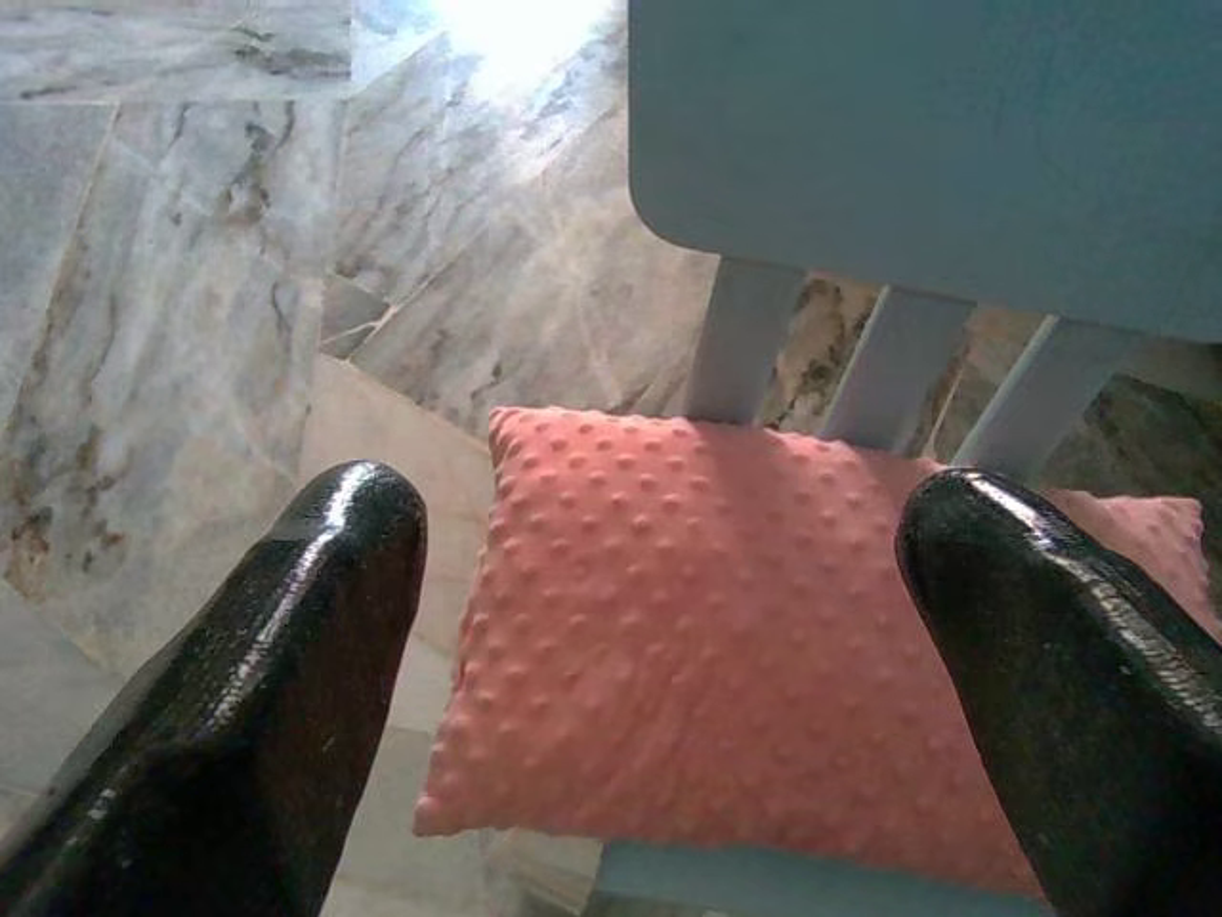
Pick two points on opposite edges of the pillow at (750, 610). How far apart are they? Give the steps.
Physical size ≈ 22.1 cm
Edge pixels: (728, 842), (768, 432)
Size in the image = √((768 − 728)² + (842 − 432)²) = 412 px
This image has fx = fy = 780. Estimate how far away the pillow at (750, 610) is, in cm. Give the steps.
Depth = focal length × physical size / size in the image = 780 × 22.1 / 412 = 41.8 cm
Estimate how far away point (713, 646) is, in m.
0.383
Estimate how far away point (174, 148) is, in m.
1.036
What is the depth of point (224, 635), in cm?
6.5
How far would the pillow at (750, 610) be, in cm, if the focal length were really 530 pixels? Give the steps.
Depth = focal length × physical size / size in the image = 530 × 22.1 / 412 = 28.4 cm
